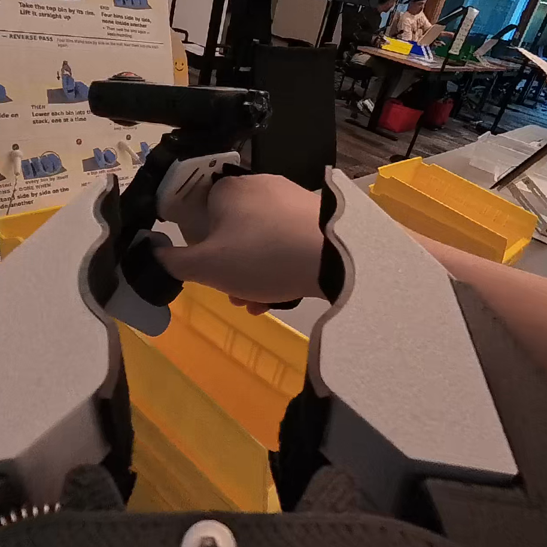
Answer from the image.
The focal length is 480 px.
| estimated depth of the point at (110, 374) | 74 mm |
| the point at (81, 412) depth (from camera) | 69 mm |
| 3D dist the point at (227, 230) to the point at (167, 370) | 98 mm |
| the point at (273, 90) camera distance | 1195 mm |
